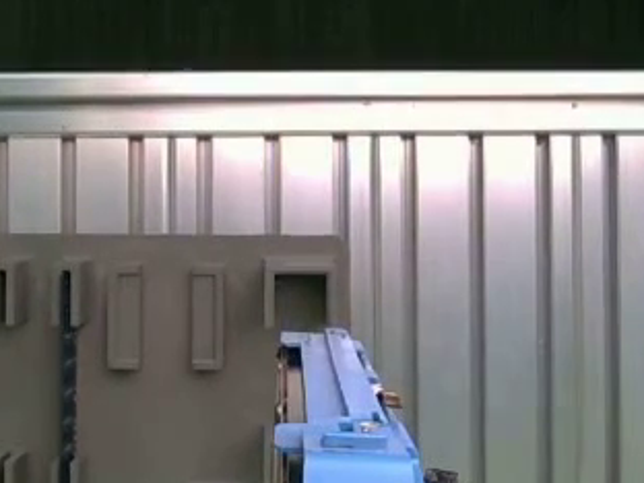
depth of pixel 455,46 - 128.7 cm.
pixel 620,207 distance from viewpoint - 48.6 cm.
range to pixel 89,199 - 47.1 cm.
